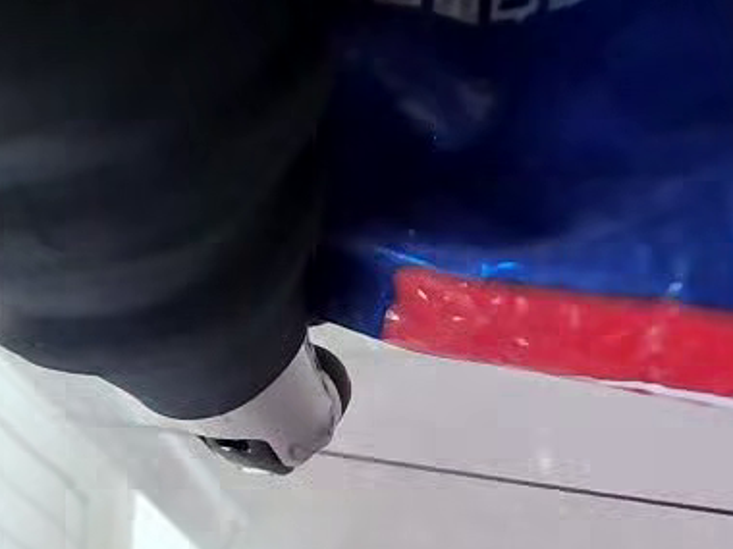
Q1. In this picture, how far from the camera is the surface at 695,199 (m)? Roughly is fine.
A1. 0.08 meters

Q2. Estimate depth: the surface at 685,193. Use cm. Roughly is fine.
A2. 8 centimeters

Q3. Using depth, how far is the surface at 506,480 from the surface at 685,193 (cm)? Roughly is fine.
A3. 61 centimeters

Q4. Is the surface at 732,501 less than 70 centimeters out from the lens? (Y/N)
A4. Y

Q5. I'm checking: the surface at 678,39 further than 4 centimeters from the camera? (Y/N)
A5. Y

